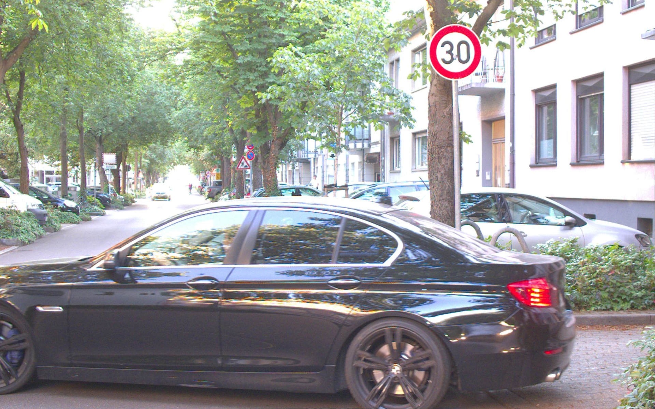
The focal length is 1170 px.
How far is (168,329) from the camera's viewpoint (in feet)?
26.0

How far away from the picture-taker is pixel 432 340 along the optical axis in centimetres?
743

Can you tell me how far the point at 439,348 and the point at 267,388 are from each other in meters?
1.17

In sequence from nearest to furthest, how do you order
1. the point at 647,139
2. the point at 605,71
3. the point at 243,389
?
the point at 243,389
the point at 647,139
the point at 605,71

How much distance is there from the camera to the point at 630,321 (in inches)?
467

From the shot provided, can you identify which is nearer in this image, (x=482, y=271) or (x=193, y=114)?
(x=482, y=271)

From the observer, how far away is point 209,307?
7.75m

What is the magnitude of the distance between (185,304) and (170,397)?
85cm

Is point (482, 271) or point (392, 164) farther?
point (392, 164)

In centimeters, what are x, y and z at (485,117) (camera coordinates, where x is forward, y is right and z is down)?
(3628, 496, -255)

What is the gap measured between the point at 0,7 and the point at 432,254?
2627 cm

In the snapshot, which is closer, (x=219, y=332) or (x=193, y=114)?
(x=219, y=332)

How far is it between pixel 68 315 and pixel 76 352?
0.86ft

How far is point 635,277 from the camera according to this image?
12661mm

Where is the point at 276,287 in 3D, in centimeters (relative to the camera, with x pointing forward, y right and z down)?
(776, -32, 57)

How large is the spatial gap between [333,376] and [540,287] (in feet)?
4.81

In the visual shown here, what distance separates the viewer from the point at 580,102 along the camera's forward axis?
26.9 metres

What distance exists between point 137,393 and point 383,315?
2.08 meters

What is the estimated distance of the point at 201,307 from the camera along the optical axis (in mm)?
7788

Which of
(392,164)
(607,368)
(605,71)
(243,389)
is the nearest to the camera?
(243,389)

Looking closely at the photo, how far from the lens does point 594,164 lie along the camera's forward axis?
26271 millimetres

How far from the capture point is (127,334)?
797cm

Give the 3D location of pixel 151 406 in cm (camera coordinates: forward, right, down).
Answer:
(801, -119, 141)
